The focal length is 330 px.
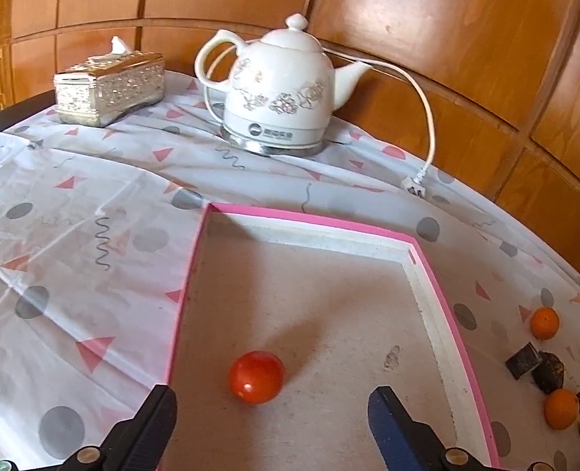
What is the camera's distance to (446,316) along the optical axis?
220mm

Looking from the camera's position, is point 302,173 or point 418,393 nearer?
point 418,393

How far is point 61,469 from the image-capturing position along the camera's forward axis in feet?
0.155

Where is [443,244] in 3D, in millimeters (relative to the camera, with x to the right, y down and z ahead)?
(179, 4, 350)

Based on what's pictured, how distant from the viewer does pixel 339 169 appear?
1.268ft

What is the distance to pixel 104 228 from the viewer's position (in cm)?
25.0

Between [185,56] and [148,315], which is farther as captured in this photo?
[185,56]

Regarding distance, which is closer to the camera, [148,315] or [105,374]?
[105,374]

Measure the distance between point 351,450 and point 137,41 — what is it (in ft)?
2.655

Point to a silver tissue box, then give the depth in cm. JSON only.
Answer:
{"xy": [109, 88], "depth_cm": 40.8}

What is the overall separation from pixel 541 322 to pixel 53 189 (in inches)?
22.14

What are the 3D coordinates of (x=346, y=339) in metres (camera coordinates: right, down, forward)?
(0.039, 0.070, 0.212)

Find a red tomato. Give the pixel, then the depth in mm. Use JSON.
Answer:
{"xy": [257, 377], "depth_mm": 152}

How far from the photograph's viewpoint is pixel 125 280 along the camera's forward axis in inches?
8.33

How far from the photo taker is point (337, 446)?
15.0 cm

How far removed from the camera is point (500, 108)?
0.403m

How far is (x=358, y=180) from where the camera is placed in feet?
1.230

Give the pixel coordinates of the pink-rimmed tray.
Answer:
(196,273)

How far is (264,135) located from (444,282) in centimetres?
27.9

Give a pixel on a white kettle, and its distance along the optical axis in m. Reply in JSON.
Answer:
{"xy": [277, 88], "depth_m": 0.374}

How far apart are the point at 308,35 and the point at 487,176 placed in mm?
348
